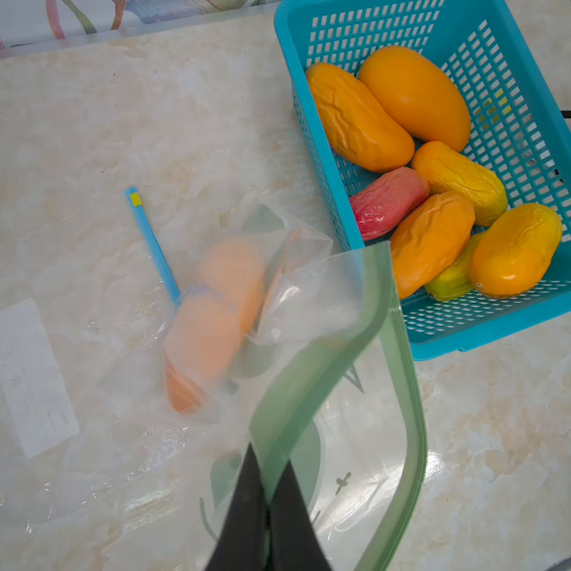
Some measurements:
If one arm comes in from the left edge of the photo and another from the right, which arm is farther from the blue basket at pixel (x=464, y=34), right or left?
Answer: Left
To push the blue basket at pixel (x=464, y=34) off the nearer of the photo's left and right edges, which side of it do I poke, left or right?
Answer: Left
